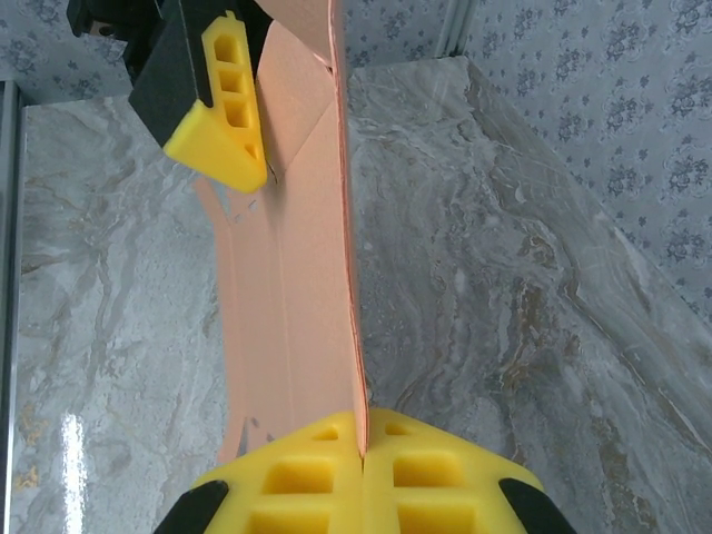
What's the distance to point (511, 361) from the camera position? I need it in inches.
17.8
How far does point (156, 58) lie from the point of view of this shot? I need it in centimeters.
16.4
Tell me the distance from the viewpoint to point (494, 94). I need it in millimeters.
734
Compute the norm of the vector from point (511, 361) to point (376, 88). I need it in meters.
0.481
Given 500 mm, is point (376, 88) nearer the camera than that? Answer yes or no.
no
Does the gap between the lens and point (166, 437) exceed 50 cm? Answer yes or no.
no
